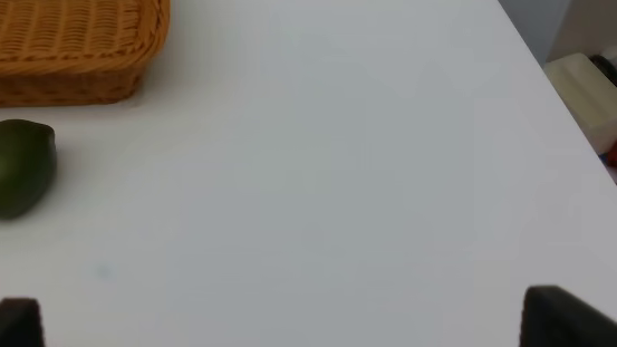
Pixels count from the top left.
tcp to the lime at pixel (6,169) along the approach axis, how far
309 millimeters
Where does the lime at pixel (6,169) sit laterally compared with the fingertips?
left 169 millimeters
